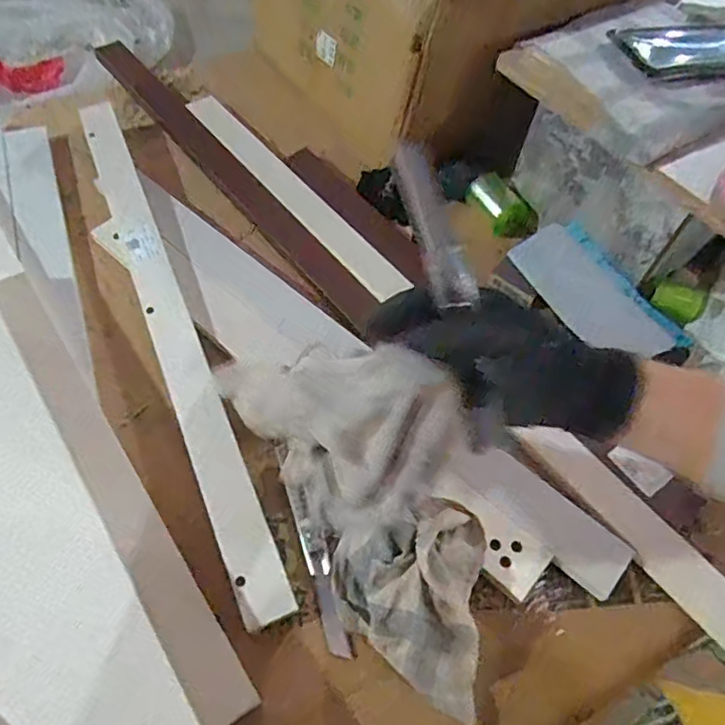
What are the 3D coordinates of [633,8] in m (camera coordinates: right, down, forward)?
(0.344, -0.449, 0.756)

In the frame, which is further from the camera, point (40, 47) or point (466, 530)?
point (40, 47)

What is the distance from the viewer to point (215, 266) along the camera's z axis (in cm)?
75.5

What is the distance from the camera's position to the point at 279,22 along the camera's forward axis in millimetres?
893

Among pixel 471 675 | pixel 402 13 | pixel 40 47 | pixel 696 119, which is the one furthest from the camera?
pixel 40 47

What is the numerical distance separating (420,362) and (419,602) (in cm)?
28.2

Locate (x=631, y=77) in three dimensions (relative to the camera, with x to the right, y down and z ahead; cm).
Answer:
(30.1, -32.0, 66.8)

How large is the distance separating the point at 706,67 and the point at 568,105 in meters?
0.158

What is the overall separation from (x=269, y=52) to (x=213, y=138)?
181 millimetres

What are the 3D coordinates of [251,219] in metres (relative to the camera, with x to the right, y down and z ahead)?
(-0.153, -0.196, 0.820)

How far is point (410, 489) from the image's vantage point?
0.405 meters

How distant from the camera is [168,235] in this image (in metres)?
0.771

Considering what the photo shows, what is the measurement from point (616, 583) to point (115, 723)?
457 mm

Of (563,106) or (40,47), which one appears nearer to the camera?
(563,106)

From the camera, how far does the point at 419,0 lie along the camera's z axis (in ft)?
2.343

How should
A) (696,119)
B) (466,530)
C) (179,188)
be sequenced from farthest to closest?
1. (179,188)
2. (696,119)
3. (466,530)

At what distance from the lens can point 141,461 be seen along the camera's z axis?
623 millimetres

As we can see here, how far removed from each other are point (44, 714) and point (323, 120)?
856 mm

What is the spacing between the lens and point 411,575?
545mm

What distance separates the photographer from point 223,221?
2.692ft

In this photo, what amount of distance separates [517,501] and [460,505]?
0.207 feet

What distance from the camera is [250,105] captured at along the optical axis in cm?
102.3

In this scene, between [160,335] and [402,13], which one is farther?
[402,13]
